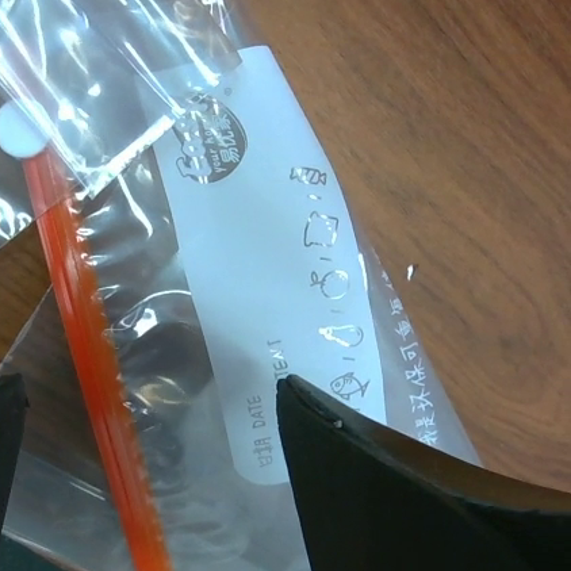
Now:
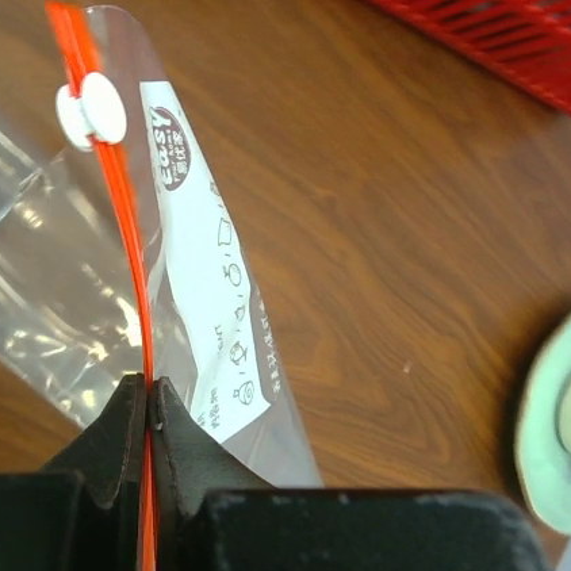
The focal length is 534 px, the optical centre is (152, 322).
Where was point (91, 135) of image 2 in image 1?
moved
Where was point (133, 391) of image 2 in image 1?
on the gripper
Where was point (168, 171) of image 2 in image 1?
moved
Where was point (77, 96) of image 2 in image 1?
moved
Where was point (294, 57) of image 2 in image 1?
out of view
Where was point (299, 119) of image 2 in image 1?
out of view
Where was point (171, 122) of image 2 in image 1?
moved
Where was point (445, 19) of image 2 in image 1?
out of view
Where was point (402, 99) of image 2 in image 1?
out of view
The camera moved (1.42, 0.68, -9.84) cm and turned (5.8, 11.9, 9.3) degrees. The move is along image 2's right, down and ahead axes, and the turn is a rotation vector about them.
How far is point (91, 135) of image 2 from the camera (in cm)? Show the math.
Match in image 1: it moved, so can't triangulate
Estimated depth ≈ 11.8 cm
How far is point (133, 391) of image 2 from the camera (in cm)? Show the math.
Match in image 1: it moves with the camera, so can't triangulate
Estimated depth ≈ 12.7 cm
